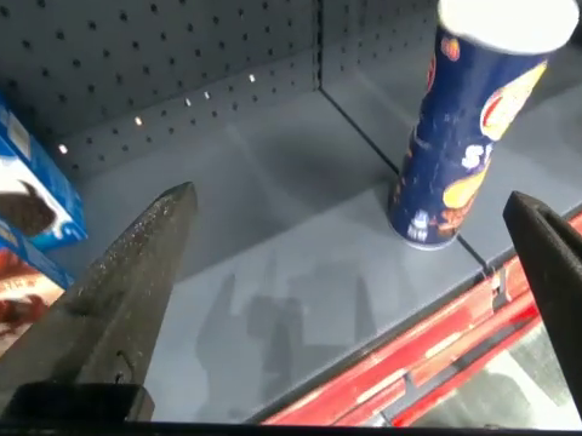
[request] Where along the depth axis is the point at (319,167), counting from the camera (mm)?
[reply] 398 mm
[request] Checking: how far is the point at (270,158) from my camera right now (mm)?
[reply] 411 mm
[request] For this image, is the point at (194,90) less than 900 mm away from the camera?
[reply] yes
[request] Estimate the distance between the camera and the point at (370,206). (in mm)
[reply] 368 mm
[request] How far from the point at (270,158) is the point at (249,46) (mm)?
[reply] 111 mm
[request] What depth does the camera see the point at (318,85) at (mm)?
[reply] 476 mm
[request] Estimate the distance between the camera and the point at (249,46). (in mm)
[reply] 398 mm
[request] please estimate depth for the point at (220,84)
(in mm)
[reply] 414 mm
